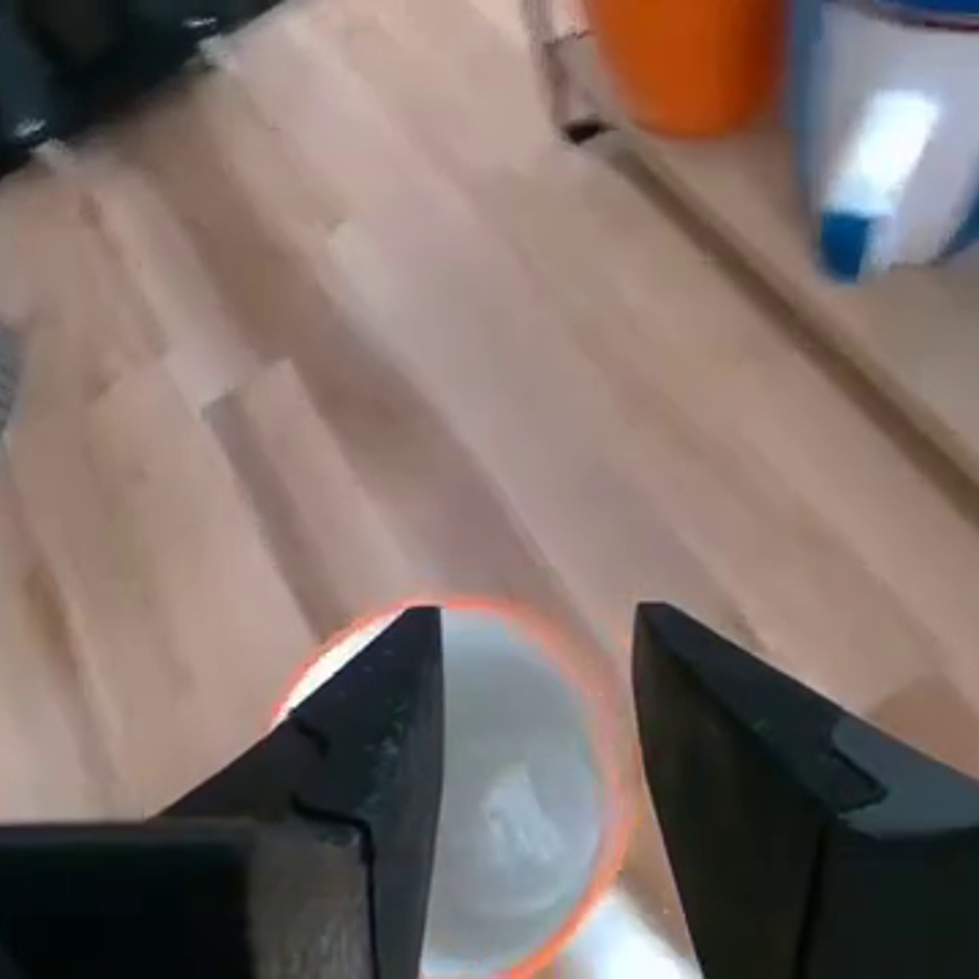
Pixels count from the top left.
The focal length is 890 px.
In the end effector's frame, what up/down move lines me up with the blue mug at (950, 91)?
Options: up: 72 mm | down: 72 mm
up: 72 mm
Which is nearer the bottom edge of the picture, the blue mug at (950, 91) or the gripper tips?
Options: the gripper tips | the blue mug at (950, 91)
the gripper tips
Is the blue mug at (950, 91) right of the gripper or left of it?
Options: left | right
right
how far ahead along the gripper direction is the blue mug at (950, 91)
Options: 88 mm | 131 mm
131 mm
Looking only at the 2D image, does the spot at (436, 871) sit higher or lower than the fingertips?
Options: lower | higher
lower
